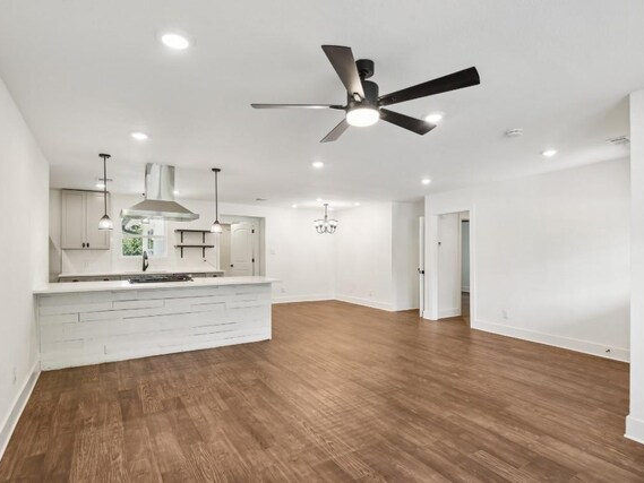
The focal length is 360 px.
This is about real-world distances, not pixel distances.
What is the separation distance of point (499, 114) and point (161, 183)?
4179 mm

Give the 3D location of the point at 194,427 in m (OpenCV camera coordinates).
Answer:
(-0.97, 1.41, 2.77)

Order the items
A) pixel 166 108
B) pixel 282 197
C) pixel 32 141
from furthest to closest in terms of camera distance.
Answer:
pixel 282 197
pixel 32 141
pixel 166 108

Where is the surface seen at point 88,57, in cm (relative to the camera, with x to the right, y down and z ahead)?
(-138, -109, 217)

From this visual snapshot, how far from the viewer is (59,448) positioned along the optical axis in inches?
98.3

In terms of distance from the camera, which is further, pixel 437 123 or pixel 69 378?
pixel 69 378

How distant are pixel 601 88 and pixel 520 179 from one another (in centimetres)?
311

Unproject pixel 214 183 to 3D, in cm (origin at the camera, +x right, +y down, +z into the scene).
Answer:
(-183, -99, 621)

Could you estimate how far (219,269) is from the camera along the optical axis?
8.00 metres

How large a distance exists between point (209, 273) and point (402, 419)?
18.6ft

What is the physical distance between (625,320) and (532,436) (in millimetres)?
2739

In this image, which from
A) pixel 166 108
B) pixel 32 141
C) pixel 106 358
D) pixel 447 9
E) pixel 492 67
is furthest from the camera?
pixel 106 358

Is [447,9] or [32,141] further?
[32,141]

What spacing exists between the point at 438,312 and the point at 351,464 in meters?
5.24

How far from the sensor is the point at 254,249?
9.23 m

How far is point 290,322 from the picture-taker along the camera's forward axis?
6.75 metres

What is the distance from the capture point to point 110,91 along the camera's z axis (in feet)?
8.63

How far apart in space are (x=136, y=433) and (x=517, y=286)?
5.17m

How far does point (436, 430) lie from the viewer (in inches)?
104

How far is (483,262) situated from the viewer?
5927mm

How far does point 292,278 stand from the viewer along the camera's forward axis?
935 cm

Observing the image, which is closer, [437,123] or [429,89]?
[429,89]

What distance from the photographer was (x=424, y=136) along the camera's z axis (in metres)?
3.49
